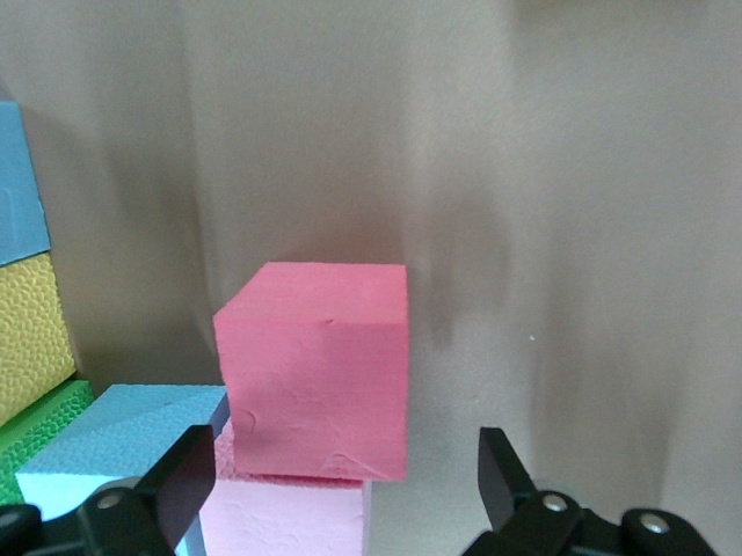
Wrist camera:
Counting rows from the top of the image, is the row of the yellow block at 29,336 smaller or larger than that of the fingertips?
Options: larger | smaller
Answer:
smaller
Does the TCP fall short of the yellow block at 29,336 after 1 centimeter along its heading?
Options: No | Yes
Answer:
Yes
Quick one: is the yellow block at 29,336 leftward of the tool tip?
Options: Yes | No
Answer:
Yes
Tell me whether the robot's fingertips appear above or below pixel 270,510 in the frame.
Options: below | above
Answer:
above
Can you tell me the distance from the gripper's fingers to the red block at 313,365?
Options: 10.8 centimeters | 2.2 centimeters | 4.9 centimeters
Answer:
4.9 centimeters
